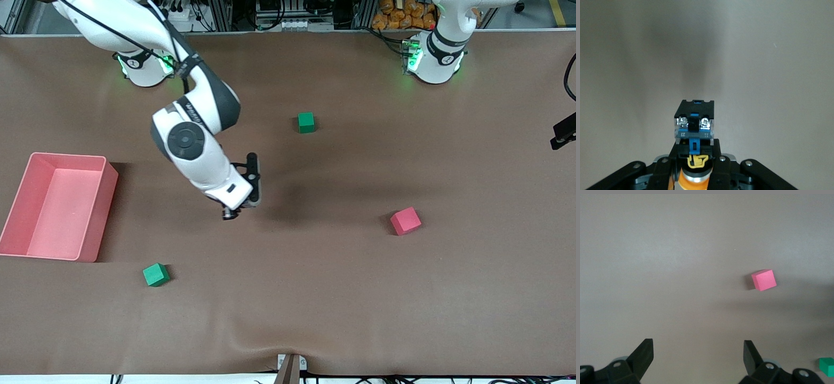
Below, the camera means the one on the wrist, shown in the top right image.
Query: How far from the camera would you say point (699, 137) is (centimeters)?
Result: 12.3
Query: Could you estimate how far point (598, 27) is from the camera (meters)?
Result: 0.305
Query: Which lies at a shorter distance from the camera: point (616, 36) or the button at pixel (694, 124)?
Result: button at pixel (694, 124)
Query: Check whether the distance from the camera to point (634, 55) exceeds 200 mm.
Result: yes
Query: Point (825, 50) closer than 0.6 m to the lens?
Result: yes
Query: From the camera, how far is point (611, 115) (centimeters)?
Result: 31.2
